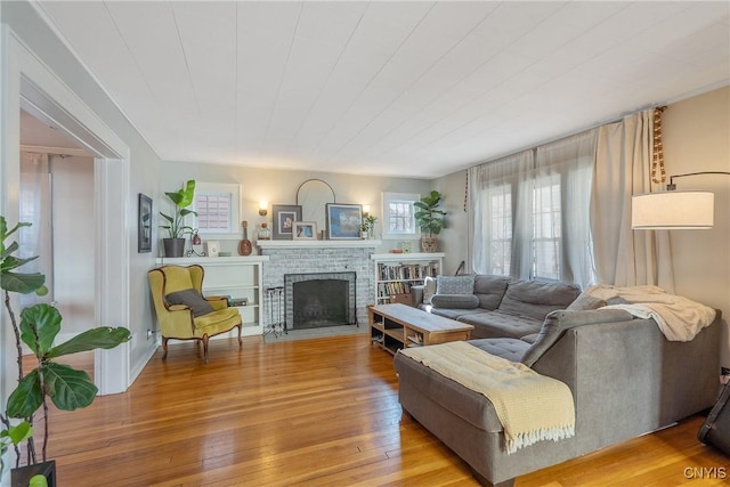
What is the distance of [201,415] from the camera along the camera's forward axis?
8.52ft

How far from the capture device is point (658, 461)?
6.61 feet

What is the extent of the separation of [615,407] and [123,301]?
377cm

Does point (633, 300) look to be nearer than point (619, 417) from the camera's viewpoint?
No

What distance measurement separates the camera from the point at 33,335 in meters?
1.27

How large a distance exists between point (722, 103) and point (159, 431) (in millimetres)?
4711

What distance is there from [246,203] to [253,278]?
3.67ft

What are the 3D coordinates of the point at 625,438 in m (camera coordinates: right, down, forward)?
(1.57, 1.18, 2.11)

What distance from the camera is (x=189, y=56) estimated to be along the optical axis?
2160mm

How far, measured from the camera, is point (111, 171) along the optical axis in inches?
120

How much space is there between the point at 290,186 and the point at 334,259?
1.33m

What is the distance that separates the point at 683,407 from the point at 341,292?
162 inches

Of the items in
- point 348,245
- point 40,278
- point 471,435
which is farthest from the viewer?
point 348,245

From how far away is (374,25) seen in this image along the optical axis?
1.86 metres

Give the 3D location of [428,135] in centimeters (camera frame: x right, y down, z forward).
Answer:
(67, -115, 371)

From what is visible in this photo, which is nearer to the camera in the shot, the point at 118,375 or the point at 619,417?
the point at 619,417

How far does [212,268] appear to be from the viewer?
4898 millimetres

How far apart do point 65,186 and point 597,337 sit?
18.7 ft

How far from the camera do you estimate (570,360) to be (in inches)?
75.5

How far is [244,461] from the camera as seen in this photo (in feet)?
6.71

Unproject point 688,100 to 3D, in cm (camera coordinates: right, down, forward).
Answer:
(262, -115, 282)

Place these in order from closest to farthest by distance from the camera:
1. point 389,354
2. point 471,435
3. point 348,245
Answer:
point 471,435 < point 389,354 < point 348,245
